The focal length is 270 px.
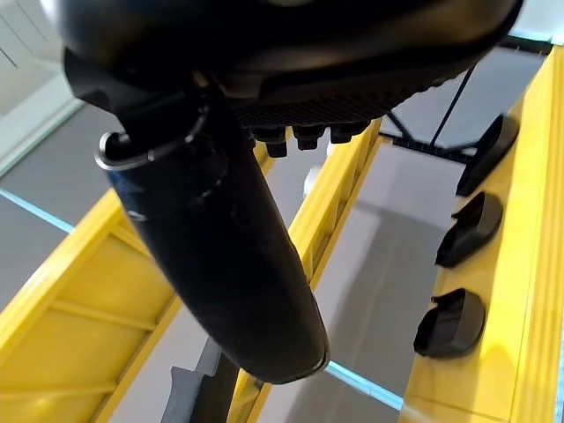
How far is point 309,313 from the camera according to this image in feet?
0.287

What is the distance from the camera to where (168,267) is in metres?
0.067

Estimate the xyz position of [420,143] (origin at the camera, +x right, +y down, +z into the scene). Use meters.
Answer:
(0.560, -0.305, 1.075)

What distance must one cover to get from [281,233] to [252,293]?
18 mm

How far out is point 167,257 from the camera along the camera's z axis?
0.065 metres

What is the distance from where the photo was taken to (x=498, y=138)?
0.690 m

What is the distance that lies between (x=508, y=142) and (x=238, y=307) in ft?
2.893

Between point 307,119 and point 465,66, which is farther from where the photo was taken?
point 307,119

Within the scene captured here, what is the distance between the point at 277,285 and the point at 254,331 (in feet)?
0.056

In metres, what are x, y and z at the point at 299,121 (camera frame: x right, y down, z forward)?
(0.005, -0.027, 0.073)

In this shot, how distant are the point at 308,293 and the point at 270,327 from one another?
0.017 metres

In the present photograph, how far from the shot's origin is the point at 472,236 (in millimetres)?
609

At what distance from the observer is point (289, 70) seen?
5.0 cm

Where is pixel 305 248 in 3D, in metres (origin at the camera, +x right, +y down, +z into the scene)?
(0.045, 0.055, 0.507)

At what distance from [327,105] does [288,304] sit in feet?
0.182

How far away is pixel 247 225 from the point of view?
65mm

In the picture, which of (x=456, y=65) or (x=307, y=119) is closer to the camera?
(x=456, y=65)

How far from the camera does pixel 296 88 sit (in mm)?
54

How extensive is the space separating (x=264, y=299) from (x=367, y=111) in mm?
56

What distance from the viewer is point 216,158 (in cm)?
5.8
